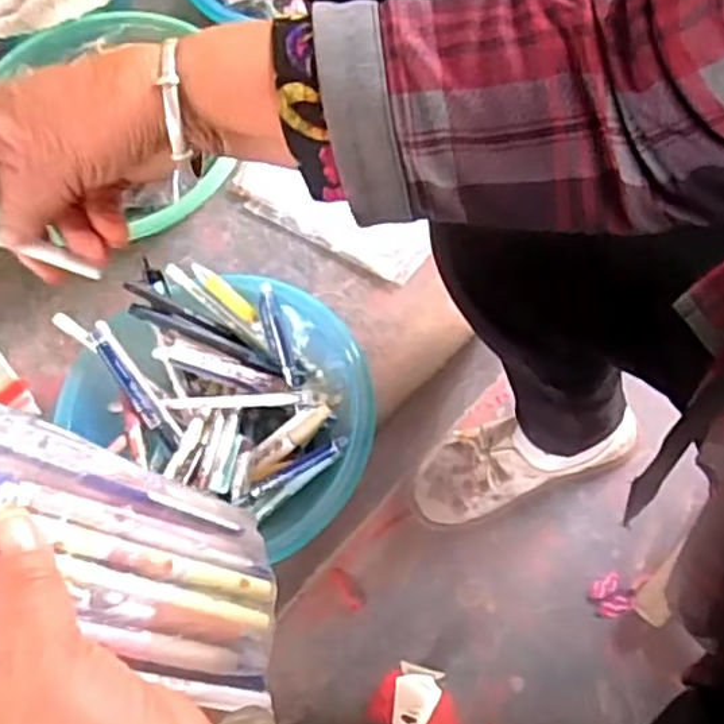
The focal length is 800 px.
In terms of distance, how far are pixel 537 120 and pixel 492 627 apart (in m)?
0.557

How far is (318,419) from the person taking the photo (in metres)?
0.618

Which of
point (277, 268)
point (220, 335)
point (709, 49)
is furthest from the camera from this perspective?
point (277, 268)

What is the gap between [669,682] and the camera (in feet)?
2.402

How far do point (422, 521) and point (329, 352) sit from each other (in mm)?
230

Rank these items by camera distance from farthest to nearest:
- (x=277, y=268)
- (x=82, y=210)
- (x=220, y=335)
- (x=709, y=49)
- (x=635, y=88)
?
(x=277, y=268) → (x=220, y=335) → (x=82, y=210) → (x=635, y=88) → (x=709, y=49)

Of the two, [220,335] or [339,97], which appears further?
[220,335]

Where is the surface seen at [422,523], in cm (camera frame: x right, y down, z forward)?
(6.5, 16.0, 79.1)

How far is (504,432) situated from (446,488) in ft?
0.258

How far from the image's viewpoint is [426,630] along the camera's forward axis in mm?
771

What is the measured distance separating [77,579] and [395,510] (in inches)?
21.10

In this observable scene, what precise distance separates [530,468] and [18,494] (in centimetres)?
53.3

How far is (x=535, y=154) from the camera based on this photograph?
352 millimetres

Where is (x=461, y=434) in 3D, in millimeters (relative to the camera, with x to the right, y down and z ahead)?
(104, 73, 793)

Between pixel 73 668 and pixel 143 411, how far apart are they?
0.385 m

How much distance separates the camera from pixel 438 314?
2.268ft

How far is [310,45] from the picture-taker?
349mm

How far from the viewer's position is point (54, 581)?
27.0cm

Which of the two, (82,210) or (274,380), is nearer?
(82,210)

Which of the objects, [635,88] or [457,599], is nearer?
[635,88]

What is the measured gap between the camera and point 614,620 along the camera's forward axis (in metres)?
0.749

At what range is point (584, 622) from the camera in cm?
75.3

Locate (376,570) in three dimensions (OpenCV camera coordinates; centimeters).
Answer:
(2.0, 20.6, 79.8)
